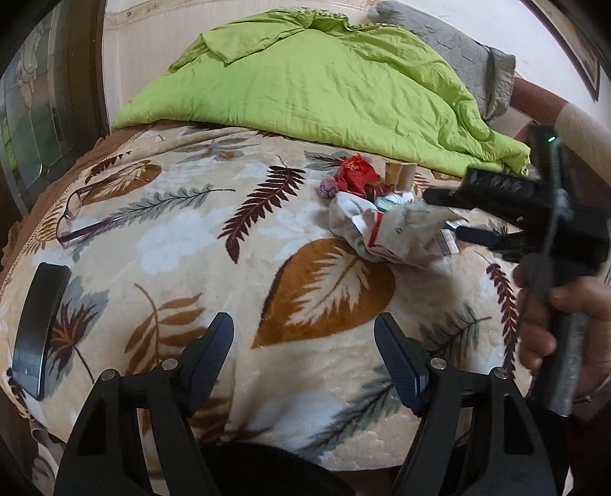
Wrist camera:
(1) What's the depth to the spot at (x=442, y=103) in mm? Tell me briefly.
Solution: Around 547 mm.
(2) How far into the scene is the spot at (x=381, y=98), counting from the camera in mm? Tell me briefly.
Solution: 514 mm.
(3) How far does the camera sit from the spot at (x=249, y=176) in mm? Tell me briefly.
Solution: I'd estimate 325 mm.
(4) I'd like the distance from the camera to the spot at (x=335, y=135). Answer in mm. Tell me briefly.
Solution: Roughly 483 mm from the viewpoint.
